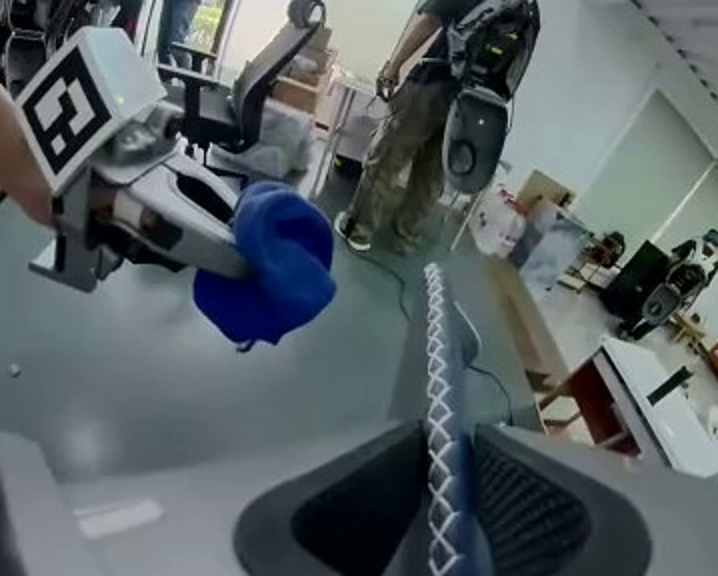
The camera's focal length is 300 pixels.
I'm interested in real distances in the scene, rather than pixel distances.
The segment joining the spot at [387, 337] and the spot at [631, 79] has a length of 3.29 meters.
The segment joining the spot at [557, 161] and the spot at [521, 323] has a length of 1.83 meters.
The segment joining the spot at [631, 75] and the spot at [593, 309] has a length of 2.66 meters.
Between the spot at [521, 323] and the spot at [593, 309], the one that lies farther from the camera is the spot at [593, 309].
From the viewpoint of this photo, the spot at [631, 79] is 1.72 meters away.
The z-distance from the camera to the spot at [631, 75] is 1.70 meters.
The spot at [387, 337] appears at a camera distance of 1.26 meters.
